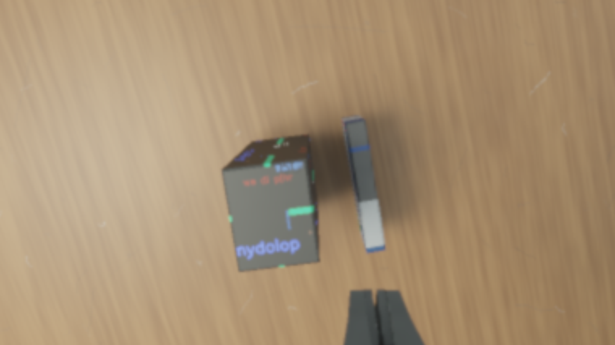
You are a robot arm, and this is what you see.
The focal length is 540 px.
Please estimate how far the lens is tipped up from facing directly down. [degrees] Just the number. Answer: 9
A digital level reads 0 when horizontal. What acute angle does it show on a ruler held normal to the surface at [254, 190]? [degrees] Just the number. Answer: 90
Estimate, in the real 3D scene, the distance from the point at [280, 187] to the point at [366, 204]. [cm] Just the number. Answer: 6
